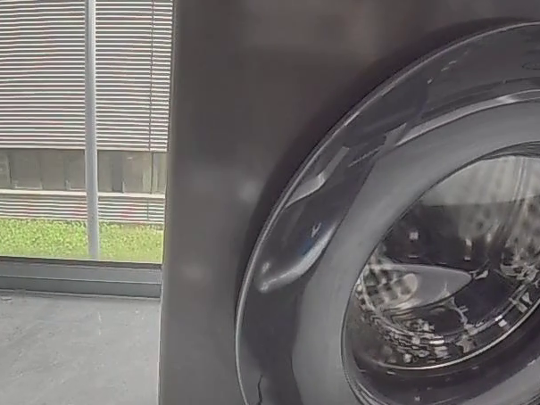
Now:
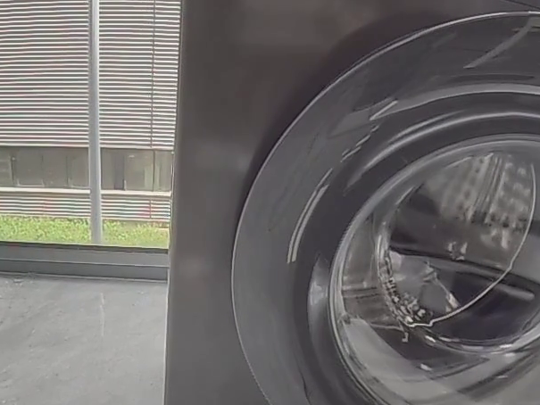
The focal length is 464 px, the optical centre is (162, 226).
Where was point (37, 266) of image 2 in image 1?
[26, 282]
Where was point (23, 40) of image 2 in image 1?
[10, 43]
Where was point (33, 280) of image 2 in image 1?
[22, 298]
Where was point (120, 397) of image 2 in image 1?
out of view
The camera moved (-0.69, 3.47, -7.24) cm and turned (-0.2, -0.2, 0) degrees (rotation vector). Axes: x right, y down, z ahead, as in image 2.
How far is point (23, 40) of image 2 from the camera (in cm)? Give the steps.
In image 1: (10, 43)
Lens distortion: too large to triangulate
Depth by eye ≈ 109.3 cm
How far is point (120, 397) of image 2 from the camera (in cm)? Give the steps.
In image 1: out of view, so can't triangulate
Depth by eye ≈ 87.2 cm
